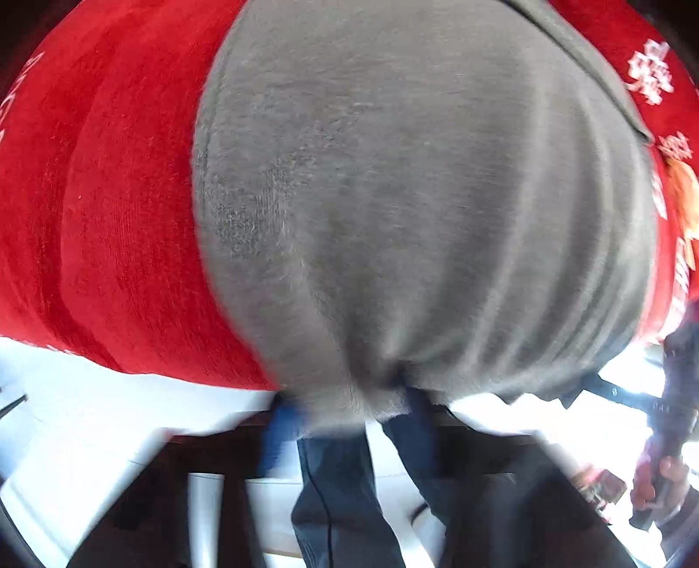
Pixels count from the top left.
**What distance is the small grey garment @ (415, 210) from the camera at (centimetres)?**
6.8 centimetres

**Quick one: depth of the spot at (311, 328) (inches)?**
3.3 inches

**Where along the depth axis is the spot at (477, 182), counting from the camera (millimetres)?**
66 millimetres

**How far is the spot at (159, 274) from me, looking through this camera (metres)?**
0.077 metres

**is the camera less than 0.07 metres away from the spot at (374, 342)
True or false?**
false

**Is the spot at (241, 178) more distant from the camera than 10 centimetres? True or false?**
false

